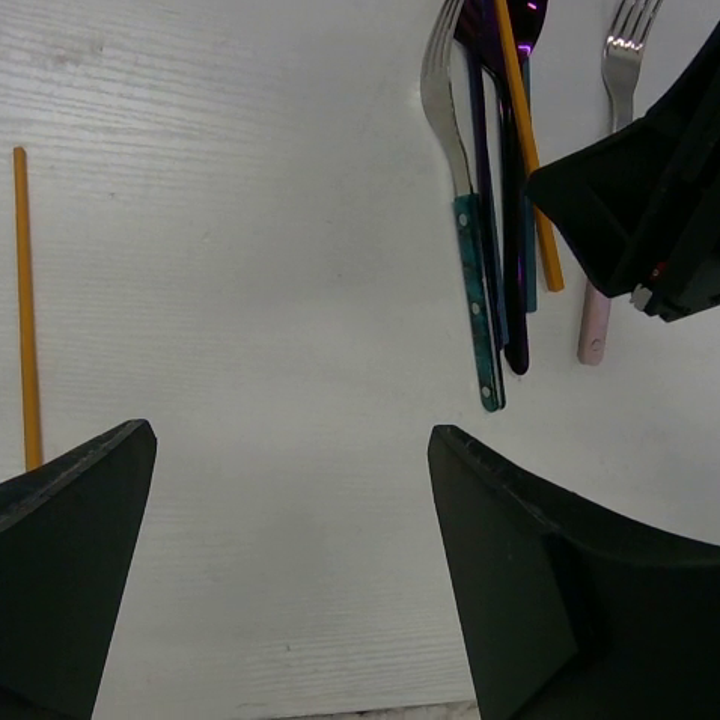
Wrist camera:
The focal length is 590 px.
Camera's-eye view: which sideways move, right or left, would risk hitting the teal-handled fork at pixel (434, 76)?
Right
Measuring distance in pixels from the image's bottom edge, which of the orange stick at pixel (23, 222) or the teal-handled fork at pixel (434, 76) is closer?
The orange stick
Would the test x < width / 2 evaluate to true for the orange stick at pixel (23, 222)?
Yes
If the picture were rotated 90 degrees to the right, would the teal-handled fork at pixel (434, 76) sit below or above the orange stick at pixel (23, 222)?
Below
